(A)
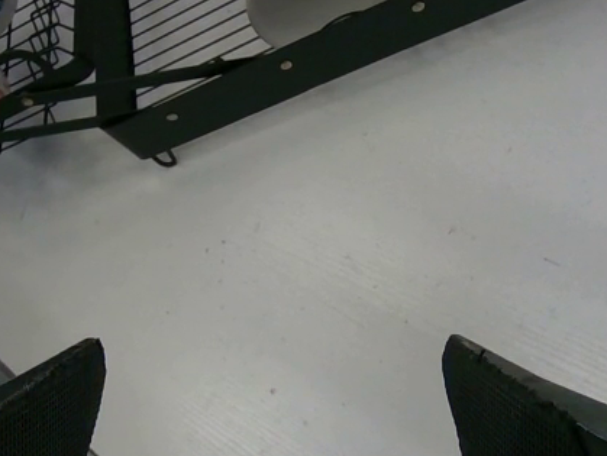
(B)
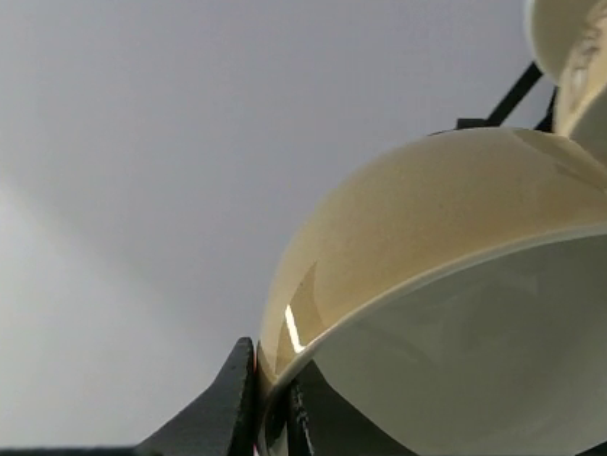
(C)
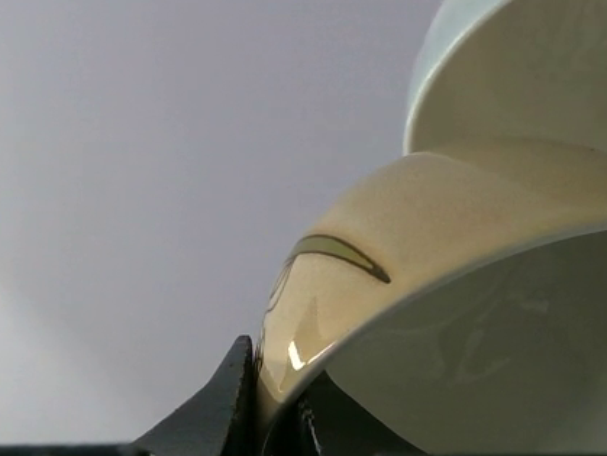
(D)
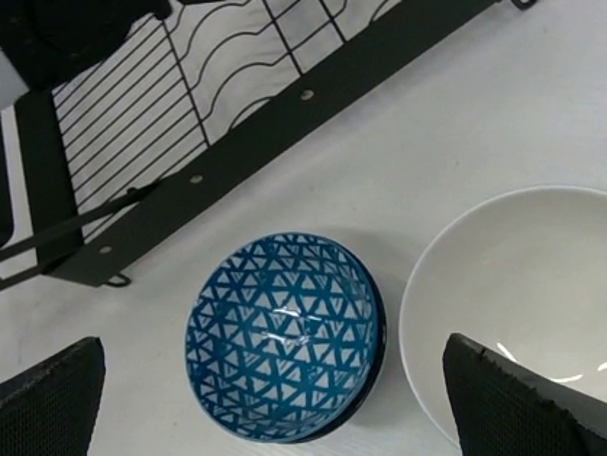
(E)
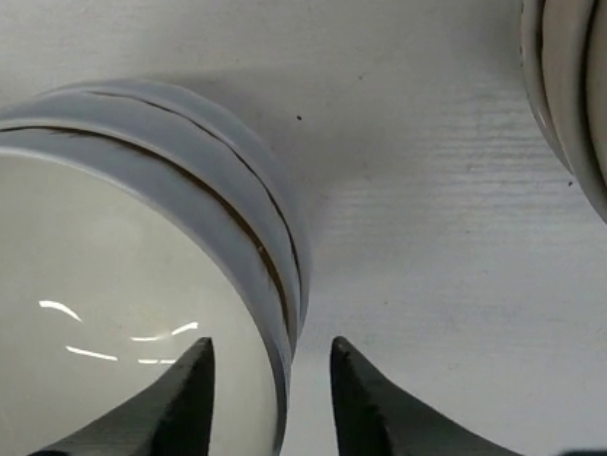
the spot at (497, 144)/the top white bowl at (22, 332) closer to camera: The top white bowl at (22, 332).
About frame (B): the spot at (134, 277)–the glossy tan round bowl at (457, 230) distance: 27.1 inches.
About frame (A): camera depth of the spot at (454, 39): 16.9 inches.
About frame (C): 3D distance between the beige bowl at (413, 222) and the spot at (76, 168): 24.1 inches.
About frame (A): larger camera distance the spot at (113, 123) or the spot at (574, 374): The spot at (113, 123).
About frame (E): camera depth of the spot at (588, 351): 9.5 inches.
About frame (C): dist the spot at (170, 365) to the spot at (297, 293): 22.8 inches.
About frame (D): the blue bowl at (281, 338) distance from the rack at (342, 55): 6.9 inches.
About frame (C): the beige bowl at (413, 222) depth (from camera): 3.9 inches.
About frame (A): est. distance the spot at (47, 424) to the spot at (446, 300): 11.4 inches.
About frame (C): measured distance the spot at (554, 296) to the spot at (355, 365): 2.3 inches.
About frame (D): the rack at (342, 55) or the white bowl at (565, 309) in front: The white bowl.
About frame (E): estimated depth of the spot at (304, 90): 8.4 inches.
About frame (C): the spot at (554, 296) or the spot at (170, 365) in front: The spot at (554, 296).
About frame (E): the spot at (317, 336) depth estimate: 10.0 inches.
